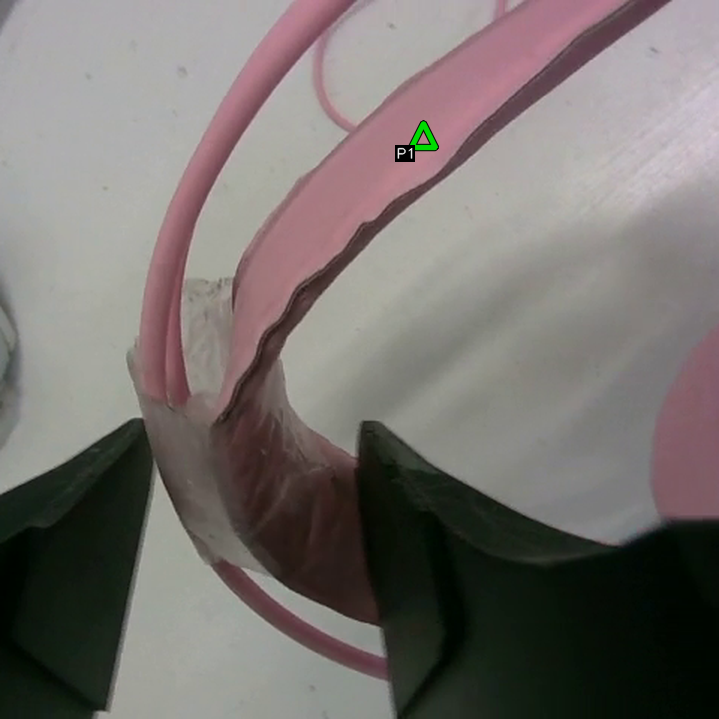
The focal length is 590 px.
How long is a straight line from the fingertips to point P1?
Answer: 8.6cm
